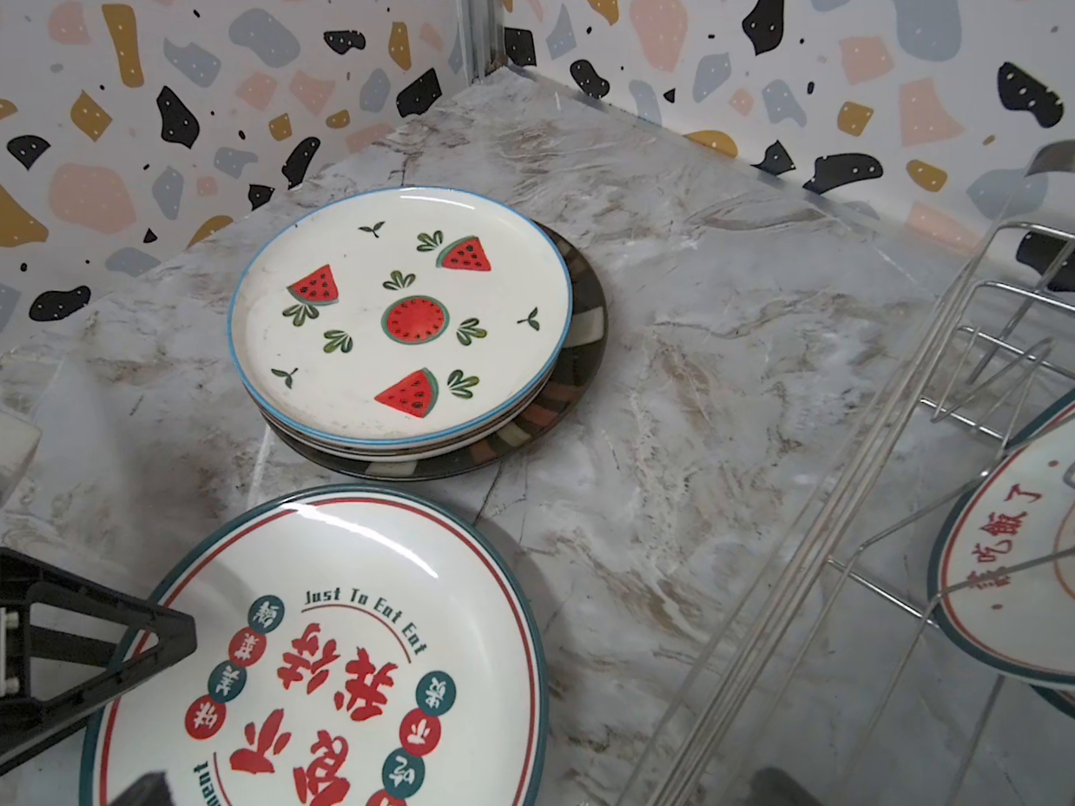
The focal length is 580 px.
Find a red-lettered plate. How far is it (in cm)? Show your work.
Pixel: (328, 719)
Edges: (84, 740), (543, 740)
Size in the image = 543 - 84 = 459 px
Physical size ≈ 19.7 cm
Distance from the camera = focal length · physical size / size in the image = 580 · 19.7 / 459 = 24.9 cm
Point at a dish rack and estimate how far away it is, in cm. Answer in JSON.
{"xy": [906, 493], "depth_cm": 29.9}
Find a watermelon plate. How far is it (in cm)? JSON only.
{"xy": [399, 313], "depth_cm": 36.0}
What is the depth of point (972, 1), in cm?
34.1
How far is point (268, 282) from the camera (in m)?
0.370
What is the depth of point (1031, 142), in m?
0.355
